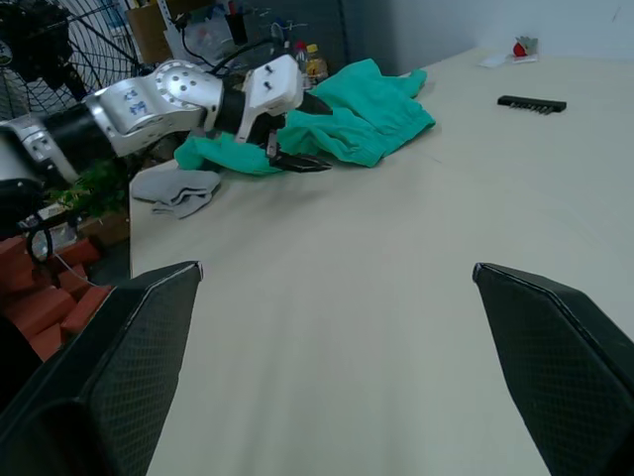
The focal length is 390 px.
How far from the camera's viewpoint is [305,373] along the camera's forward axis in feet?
0.903

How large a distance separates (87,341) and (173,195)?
20.68 inches

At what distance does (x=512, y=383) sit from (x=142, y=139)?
39.0 cm

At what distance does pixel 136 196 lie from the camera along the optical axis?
61.9 cm

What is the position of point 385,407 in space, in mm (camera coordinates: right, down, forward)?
(42, 106, 238)

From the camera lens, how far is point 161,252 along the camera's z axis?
18.92 inches

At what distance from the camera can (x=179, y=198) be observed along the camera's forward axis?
555 millimetres

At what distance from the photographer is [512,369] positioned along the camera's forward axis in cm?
8.4

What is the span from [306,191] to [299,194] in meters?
0.010

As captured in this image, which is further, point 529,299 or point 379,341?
point 379,341

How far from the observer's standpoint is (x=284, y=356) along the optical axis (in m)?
0.293

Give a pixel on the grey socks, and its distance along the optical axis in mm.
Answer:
(183, 189), 566 mm

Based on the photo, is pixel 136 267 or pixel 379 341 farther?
pixel 136 267

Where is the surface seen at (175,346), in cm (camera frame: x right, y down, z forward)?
(-3.1, 2.4, 8.3)

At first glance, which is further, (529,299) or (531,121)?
(531,121)

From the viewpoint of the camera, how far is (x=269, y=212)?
19.29 inches

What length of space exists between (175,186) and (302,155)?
0.734 ft

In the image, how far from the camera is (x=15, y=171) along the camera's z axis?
32.8 cm
